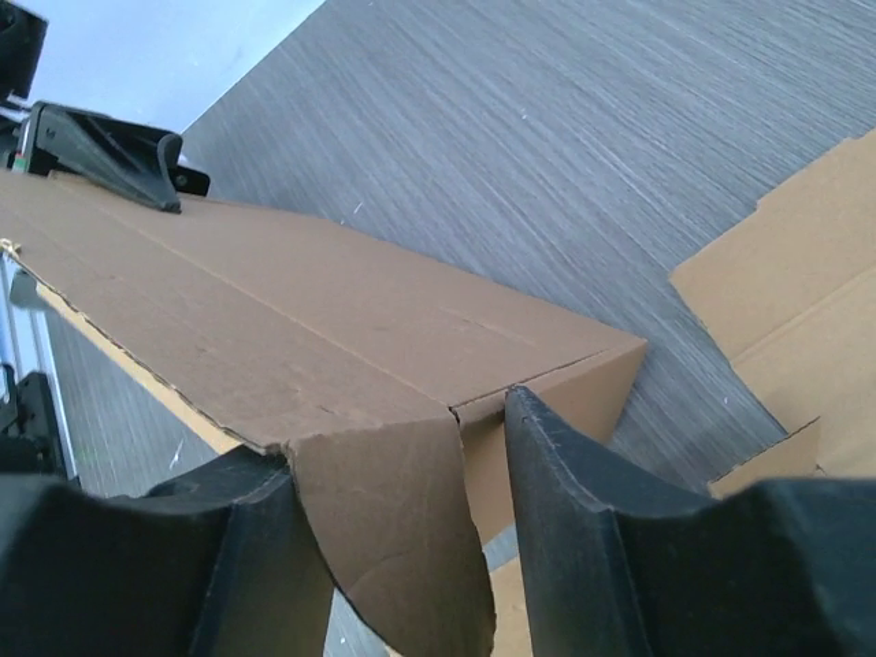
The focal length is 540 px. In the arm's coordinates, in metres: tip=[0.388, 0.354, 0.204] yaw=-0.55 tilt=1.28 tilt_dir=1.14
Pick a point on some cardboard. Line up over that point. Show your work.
Cardboard: at (360, 336)
Going straight down, the gripper lands at: (430, 392)
Gap right in the image ≈ -0.019 m
Gap up in the image ≈ 0.018 m
Image right, in the arm's axes = (cos(yaw), sin(yaw)) = (cos(-0.55), sin(-0.55)) = (0.853, -0.523)
Image up, in the arm's axes = (-sin(yaw), cos(yaw)) = (0.523, 0.853)
Move = gap right × image right + gap up × image up = -0.019 × (0.853, -0.523) + 0.018 × (0.523, 0.853) = (-0.007, 0.025) m
Goal = tip + move = (0.388, 0.354) + (-0.007, 0.025) = (0.381, 0.379) m
Distance to move = √((-0.007)² + 0.025²) = 0.026 m
Lined up to begin with (within 0.02 m)? 0.026 ≥ 0.02, so no
